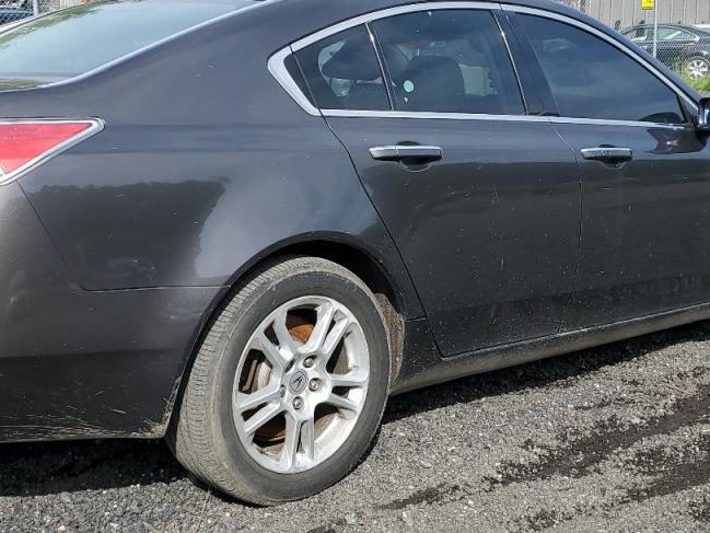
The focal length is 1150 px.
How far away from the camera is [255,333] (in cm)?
326

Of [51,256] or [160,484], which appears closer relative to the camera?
[51,256]

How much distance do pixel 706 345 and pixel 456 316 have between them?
198cm

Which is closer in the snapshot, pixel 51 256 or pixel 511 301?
pixel 51 256

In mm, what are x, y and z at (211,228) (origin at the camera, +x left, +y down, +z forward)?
(393, -105, 3135)

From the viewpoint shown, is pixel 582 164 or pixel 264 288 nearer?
pixel 264 288

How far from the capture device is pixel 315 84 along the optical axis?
11.7 ft

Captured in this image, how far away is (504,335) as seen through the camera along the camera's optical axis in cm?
407

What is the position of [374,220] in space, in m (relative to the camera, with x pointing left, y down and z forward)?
(-0.06, -0.14, 3.54)

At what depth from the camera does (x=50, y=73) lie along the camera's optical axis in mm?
3274

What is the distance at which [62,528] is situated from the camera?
332 centimetres

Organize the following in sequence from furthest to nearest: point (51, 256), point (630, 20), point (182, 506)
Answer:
point (630, 20), point (182, 506), point (51, 256)

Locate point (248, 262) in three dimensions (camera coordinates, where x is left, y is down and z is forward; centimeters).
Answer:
(30, -1, 319)

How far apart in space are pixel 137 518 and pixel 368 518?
2.24ft

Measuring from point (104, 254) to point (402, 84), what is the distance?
1.29 metres

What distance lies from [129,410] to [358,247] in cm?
86

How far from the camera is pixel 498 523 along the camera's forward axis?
11.3 feet

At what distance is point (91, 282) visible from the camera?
117 inches

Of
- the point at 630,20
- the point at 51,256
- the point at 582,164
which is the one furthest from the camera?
the point at 630,20

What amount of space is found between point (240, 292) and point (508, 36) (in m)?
1.63

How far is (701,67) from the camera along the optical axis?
2588 cm

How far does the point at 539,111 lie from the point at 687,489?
142 centimetres

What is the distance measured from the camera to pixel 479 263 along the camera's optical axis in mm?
3896
